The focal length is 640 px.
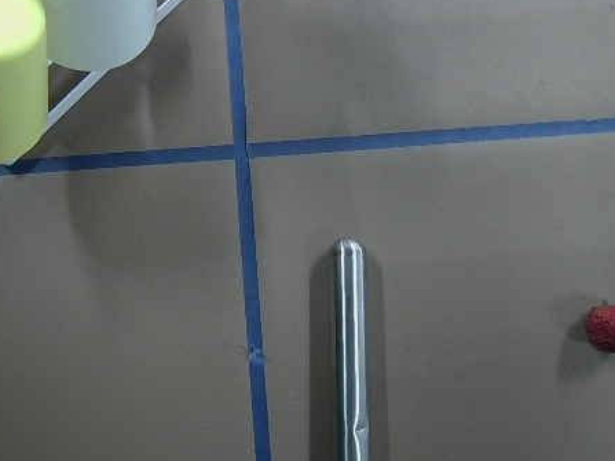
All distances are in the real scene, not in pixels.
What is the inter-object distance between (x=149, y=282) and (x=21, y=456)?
13.6 centimetres

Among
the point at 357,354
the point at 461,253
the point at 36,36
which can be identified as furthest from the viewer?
the point at 461,253

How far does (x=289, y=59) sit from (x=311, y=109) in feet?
0.120

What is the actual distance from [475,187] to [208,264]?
183mm

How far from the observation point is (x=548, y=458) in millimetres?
421

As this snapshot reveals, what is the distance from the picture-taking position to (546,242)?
0.432 m

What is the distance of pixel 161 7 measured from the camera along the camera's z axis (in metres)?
0.420

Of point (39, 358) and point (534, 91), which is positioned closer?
point (39, 358)

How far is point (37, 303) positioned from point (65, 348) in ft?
0.113

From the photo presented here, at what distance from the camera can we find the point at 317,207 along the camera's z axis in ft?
1.387

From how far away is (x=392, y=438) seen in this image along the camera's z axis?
41.4 cm

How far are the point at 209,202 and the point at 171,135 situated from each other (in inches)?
2.03

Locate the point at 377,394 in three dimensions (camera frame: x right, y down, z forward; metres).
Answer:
(0.045, 0.106, 0.416)

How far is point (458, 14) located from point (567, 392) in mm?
260

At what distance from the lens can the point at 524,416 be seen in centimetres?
42.2

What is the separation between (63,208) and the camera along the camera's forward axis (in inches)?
16.15

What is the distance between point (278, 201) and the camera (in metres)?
0.421

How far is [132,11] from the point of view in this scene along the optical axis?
310 millimetres

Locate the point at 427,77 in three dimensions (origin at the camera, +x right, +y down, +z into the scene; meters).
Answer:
(0.080, -0.102, 0.435)

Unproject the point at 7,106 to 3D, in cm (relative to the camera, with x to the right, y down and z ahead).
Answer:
(-14.0, -5.8, 29.2)

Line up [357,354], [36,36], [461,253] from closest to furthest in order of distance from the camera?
[36,36]
[357,354]
[461,253]

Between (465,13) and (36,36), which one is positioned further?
(465,13)

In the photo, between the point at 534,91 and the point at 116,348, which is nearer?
the point at 116,348
